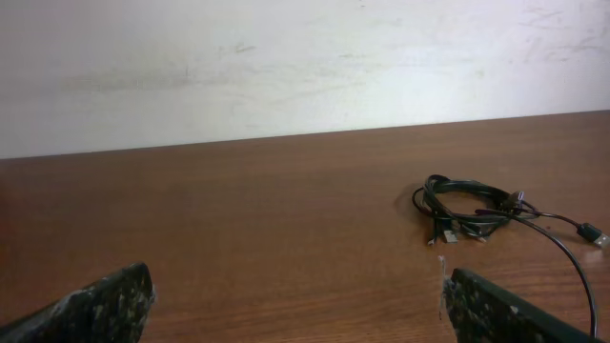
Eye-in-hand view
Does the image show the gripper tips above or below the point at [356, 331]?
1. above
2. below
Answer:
1.
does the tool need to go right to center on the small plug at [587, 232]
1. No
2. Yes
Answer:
2.
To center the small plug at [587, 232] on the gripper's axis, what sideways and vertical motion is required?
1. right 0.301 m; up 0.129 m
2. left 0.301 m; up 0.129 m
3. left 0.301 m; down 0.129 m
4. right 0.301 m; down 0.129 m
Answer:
4.
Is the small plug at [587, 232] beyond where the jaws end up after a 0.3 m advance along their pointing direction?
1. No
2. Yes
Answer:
1.
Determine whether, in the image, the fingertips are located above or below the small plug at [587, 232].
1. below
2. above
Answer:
1.
